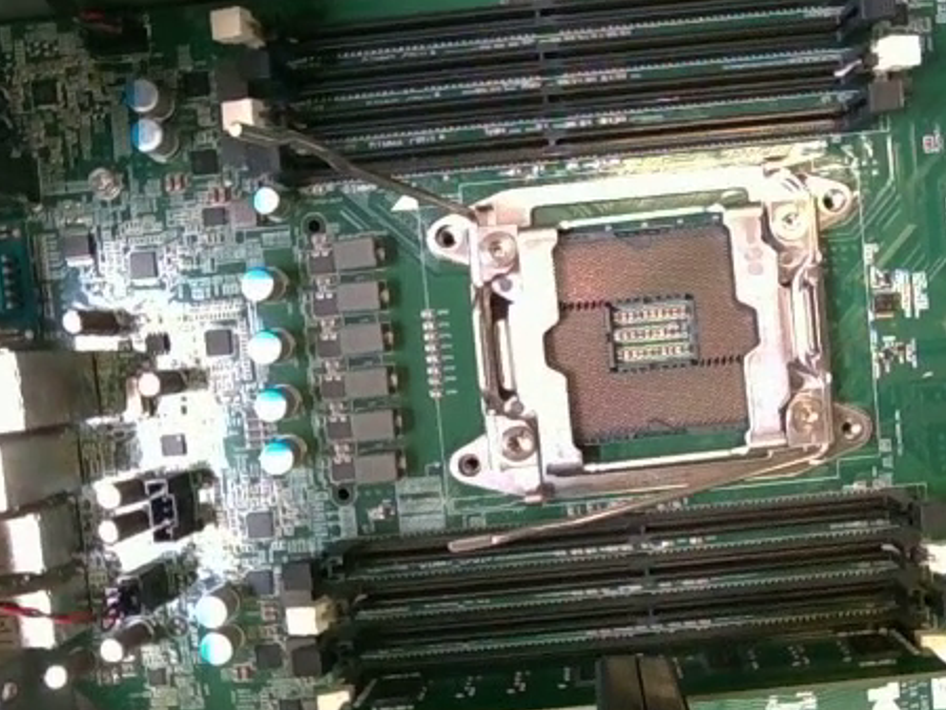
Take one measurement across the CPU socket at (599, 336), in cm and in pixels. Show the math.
Physical size ~ 8.4 cm
Opposite edges: (475, 348), (822, 315)
Size in pixels = sqrt((822 - 475)**2 + (348 - 315)**2) = 349 px
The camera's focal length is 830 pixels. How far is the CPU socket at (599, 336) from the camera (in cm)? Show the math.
Depth = focal length * physical size / size in pixels = 830 * 8.4 / 349 = 20.0 cm
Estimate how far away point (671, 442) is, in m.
0.205
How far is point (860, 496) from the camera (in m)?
0.204
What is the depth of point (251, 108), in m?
0.185
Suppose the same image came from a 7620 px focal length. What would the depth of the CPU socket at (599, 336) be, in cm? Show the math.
Depth = focal length * physical size / size in pixels = 7620 * 8.4 / 349 = 183.4 cm
